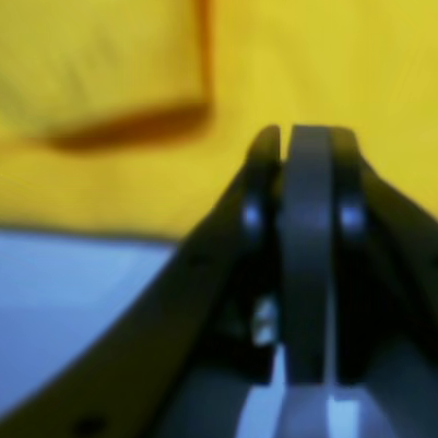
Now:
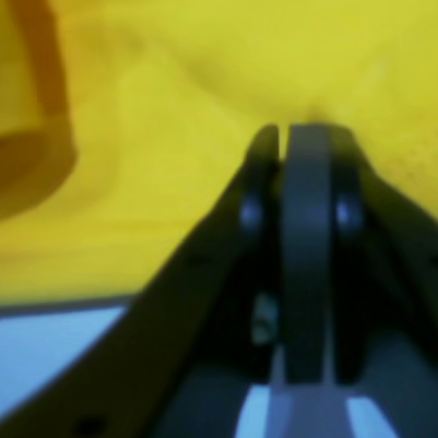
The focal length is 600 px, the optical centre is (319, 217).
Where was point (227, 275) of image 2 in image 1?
on the gripper
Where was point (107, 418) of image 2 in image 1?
on the gripper
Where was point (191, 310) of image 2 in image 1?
on the gripper
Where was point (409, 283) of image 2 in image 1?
on the gripper
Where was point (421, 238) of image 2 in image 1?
on the gripper
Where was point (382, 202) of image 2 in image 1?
on the gripper
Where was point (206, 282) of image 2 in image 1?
on the gripper
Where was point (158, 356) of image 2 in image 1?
on the gripper
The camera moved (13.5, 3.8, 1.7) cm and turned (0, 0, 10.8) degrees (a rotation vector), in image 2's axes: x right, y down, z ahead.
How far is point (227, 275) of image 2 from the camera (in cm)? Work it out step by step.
In image 1: it moves with the camera, so can't triangulate
Depth ≈ 8.2 cm
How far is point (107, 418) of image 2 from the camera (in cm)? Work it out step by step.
In image 1: it moves with the camera, so can't triangulate
Depth ≈ 5.8 cm
